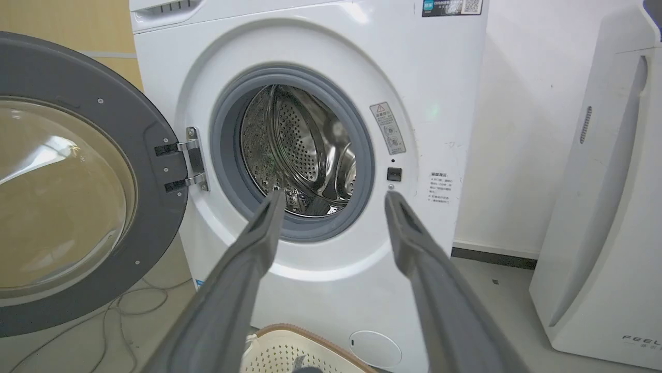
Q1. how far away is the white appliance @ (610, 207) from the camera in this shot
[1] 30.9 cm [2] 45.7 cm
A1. 2

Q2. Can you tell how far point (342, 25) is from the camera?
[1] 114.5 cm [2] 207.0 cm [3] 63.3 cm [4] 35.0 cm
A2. 4

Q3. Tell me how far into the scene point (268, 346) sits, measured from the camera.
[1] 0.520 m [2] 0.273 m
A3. 1

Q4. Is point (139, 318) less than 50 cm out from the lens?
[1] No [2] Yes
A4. 1

